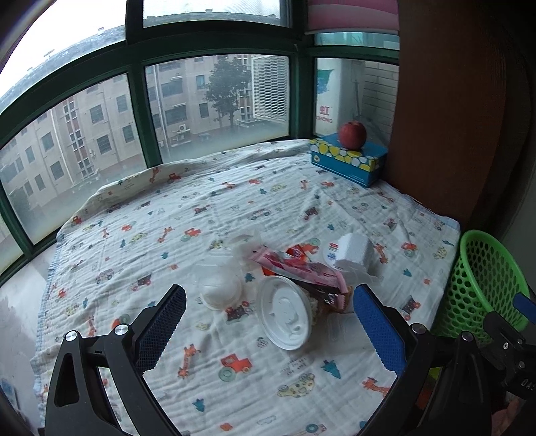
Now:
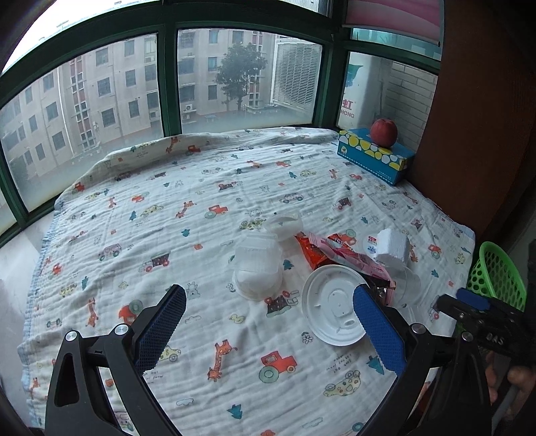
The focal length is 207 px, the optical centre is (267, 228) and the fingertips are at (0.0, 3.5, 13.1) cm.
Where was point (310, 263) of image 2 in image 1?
[265, 275]
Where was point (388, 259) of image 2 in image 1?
[346, 264]
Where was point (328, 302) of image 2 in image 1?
[277, 309]
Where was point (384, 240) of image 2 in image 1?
[343, 246]
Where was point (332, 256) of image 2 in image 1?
[271, 268]
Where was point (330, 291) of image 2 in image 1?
[278, 300]
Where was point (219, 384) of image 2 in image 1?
[187, 381]
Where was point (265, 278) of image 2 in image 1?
[223, 291]
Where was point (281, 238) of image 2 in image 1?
[244, 254]
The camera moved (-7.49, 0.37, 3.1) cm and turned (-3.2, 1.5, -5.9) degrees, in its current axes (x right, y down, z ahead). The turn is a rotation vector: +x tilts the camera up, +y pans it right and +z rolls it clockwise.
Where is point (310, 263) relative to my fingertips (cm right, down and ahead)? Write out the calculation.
Match in image 1: (265, 275)
Lens distortion: small
Corrected for the turn = (265, 275) rotated by (3.2, -1.5, 5.9) degrees = (255, 262)
Disparity in x = 255 - 310 = -55 px
Pixels from centre = 255 - 267 = -12 px
Depth = (focal length * move right - pixels from centre * move ahead) / disparity = (207 * (-7.49) - (-12) * 3.1) / (-55) = (-1550.43 - (-37.2)) / (-55) = -1513.23 / (-55) = 27.5 cm
Right of the camera ~ 5.9 cm
Down from the camera ~ 4.7 cm
From the fingertips = (right, down, depth) - fingertips = (5.9, 4.7, 27.5) - (0.0, 3.5, 13.1) = (5.9, 1.2, 14.4) cm
If I closed now, would that point be between the fingertips? no
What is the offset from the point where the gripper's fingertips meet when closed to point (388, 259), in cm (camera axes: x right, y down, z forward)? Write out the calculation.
Match in image 1: (346, 264)
Lens distortion: too large to triangulate
Depth ~ 27.3 cm
Right of the camera ~ 18.4 cm
Down from the camera ~ 4.8 cm
From the fingertips = (right, down, depth) - fingertips = (18.4, 4.8, 27.3) - (0.0, 3.5, 13.1) = (18.4, 1.3, 14.2) cm
If I closed now, would that point be between the fingertips? no
